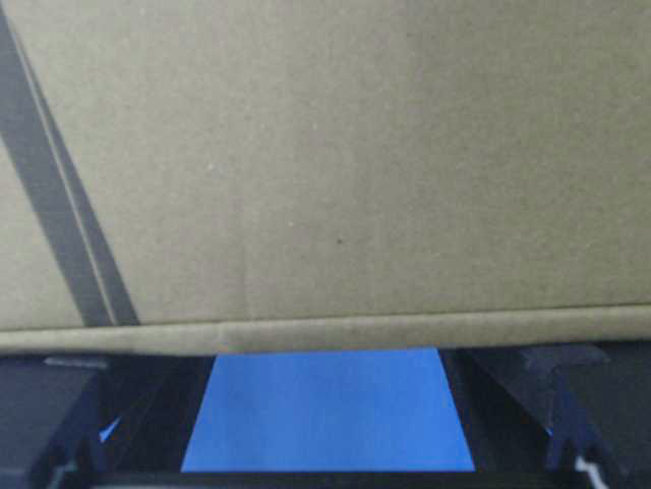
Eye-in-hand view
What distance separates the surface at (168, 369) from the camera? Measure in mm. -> 126 millimetres
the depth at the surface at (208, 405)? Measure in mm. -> 302 millimetres
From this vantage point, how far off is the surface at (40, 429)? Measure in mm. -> 79 millimetres
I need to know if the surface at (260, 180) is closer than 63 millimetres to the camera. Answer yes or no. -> No
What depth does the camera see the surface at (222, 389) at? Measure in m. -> 0.302 metres
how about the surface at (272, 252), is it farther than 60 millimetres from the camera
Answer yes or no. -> Yes
